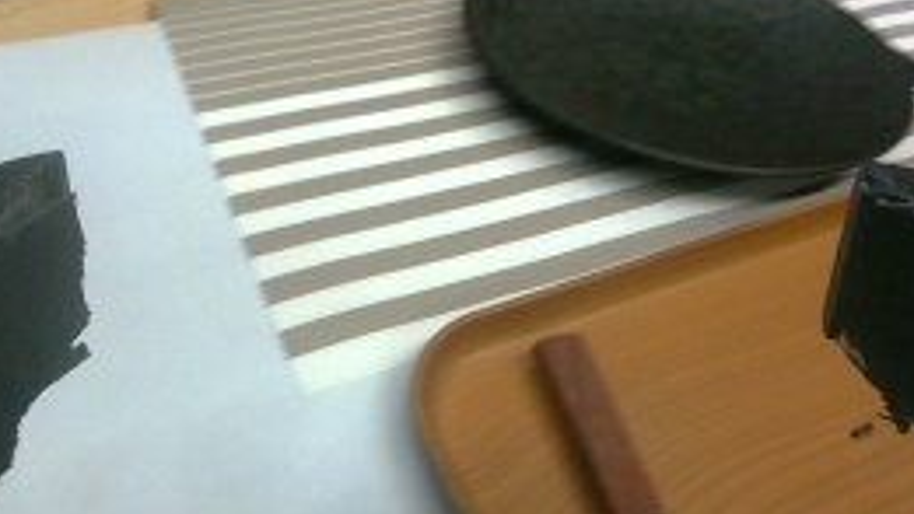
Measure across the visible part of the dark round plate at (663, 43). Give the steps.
Real size ≈ 20.0 cm
Edges: (467, 13), (913, 102)
Size in the image = √((913 − 467)² + (102 − 13)²) = 455 px
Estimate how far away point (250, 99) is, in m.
0.344
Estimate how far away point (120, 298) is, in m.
0.252
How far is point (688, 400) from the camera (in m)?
0.229
